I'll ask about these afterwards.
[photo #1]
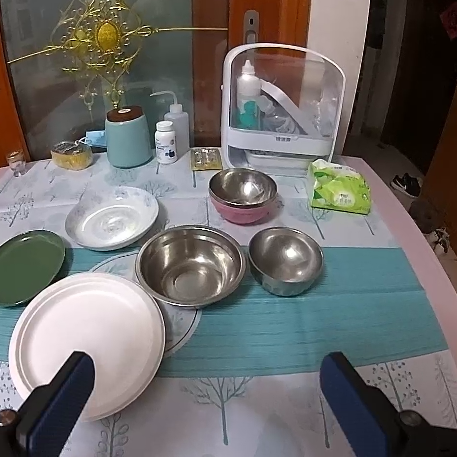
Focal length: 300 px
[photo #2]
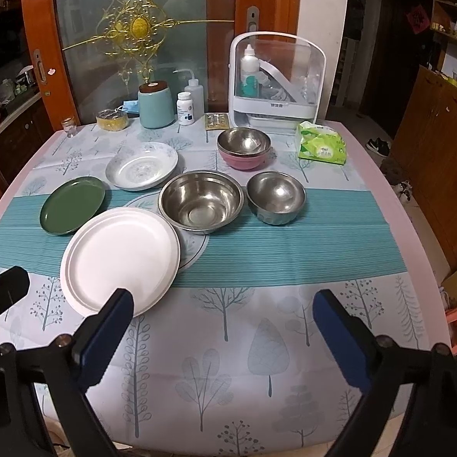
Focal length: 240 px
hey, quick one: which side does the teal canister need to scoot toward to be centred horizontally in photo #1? right
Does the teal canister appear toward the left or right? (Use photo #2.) left
